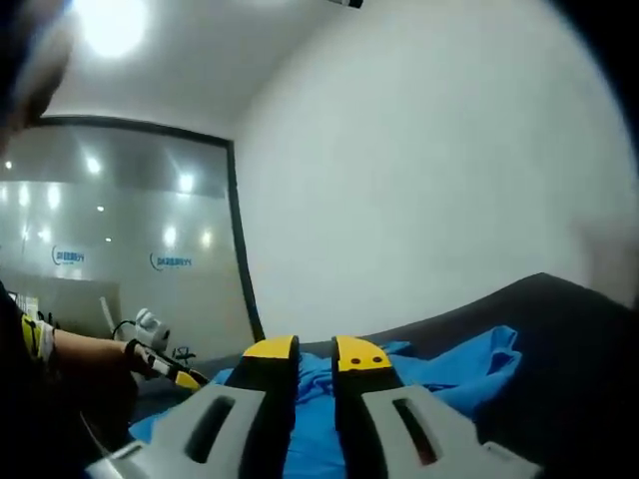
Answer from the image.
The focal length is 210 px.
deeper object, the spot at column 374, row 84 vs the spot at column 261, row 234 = the spot at column 261, row 234
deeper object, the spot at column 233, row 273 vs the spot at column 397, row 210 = the spot at column 233, row 273
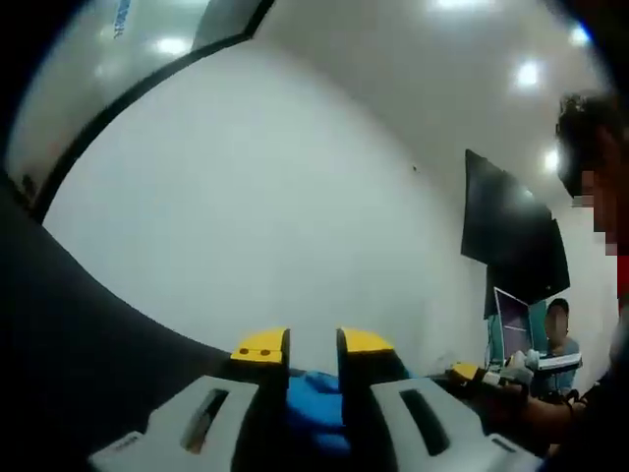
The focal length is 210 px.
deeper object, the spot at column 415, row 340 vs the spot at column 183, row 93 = the spot at column 415, row 340
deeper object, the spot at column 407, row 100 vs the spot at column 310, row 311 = the spot at column 407, row 100
